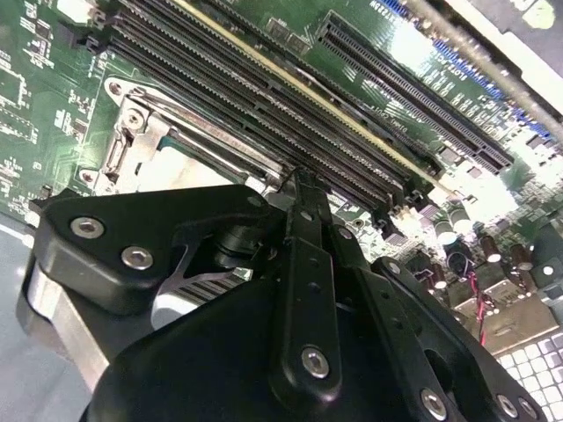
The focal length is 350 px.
[request] Give me the depth of the point at (274,210). Answer in centimeters.
[reply] 12.0 cm
[request] Check if the point at (112,112) is closer to camera than the point at (518,407).
[reply] Nope
[request] Does the gap between the lens and the point at (307,335) exceed 9 cm?
[reply] Nope
[request] How far away does the point at (427,333) sit from the point where this was shot in centimeters?
[reply] 9.8 cm
[request] What's the range from the camera to the point at (394,374) in centimeters?
[reply] 6.8 cm
[request] How far is the point at (427,333) located from the point at (394,374) in centimeters?
[reply] 3.6 cm
